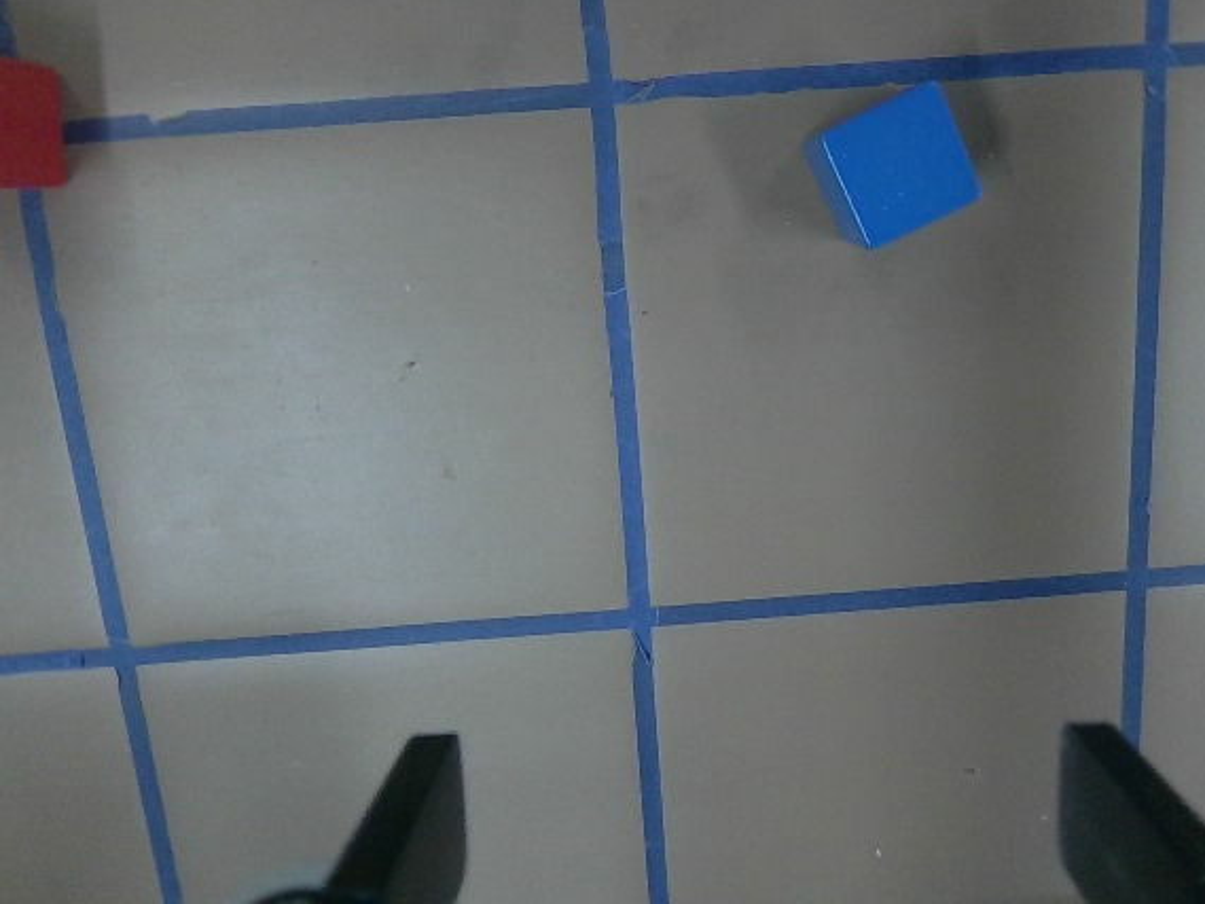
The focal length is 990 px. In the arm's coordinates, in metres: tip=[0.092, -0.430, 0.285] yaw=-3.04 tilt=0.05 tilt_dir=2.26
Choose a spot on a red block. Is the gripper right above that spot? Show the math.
Red block: pixel (30, 87)
Where the gripper would land: (693, 428)
Offset right in the image ≈ -0.260 m
Offset up in the image ≈ 0.150 m
Image right, in the arm's axes = (cos(yaw), sin(yaw)) = (cos(-3.04), sin(-3.04)) = (-0.995, -0.101)
Image up, in the arm's axes = (-sin(yaw), cos(yaw)) = (0.101, -0.995)
Move = offset right · image right + offset up · image up = -0.260 · (-0.995, -0.101) + 0.150 · (0.101, -0.995) = (0.274, -0.123) m
New position = tip + move = (0.092, -0.430) + (0.274, -0.123) = (0.366, -0.553) m
Length of the move = √(0.274² + (-0.123)²) = 0.300 m
Lined up (within 0.02 m)? 0.300 ≥ 0.02, so no
